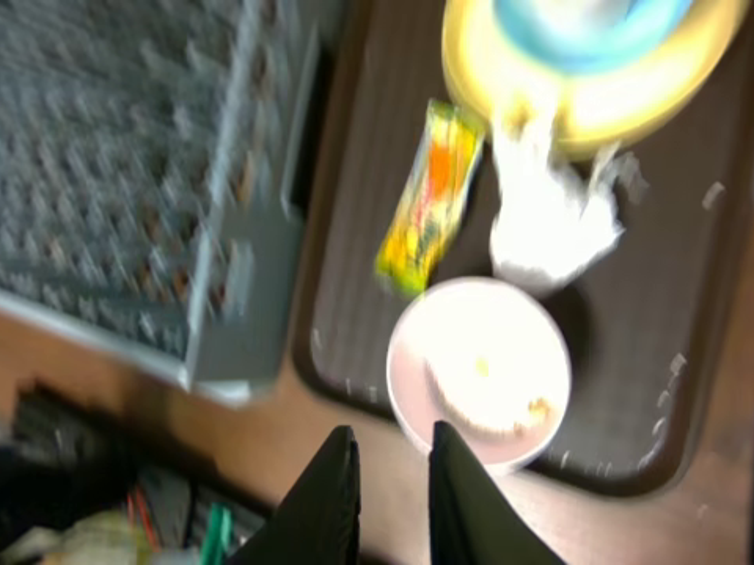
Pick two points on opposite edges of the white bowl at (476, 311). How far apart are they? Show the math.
Actual size: about 12.4 cm
Edge pixels: (390, 344), (567, 399)
Apparent size = sqrt((567 - 390)^2 + (399 - 344)^2) = 185 px
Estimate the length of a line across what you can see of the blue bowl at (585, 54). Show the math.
Actual size: about 9.0 cm
Edge pixels: (508, 36), (666, 36)
Apparent size = 666 - 508 = 158 px
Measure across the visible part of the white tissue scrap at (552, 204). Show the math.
Actual size: about 7.0 cm
Edge pixels: (501, 203), (614, 206)
Apparent size = sqrt((614 - 501)^2 + (206 - 203)^2) = 113 px
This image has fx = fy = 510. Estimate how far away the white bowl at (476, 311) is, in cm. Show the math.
Depth = focal length * actual size / apparent size = 510 * 12.4 / 185 = 34.2 cm
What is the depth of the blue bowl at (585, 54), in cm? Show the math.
Depth = focal length * actual size / apparent size = 510 * 9.0 / 158 = 29.1 cm
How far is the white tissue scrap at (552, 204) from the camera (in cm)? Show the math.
Depth = focal length * actual size / apparent size = 510 * 7.0 / 113 = 31.6 cm
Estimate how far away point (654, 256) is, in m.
0.318
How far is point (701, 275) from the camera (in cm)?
30.6
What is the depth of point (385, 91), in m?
0.405
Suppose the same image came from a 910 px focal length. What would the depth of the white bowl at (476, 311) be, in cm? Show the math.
Depth = focal length * actual size / apparent size = 910 * 12.4 / 185 = 61.0 cm
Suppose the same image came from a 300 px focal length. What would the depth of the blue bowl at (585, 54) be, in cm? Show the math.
Depth = focal length * actual size / apparent size = 300 * 9.0 / 158 = 17.1 cm
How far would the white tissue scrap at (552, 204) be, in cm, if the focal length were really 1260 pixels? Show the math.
Depth = focal length * actual size / apparent size = 1260 * 7.0 / 113 = 78.1 cm
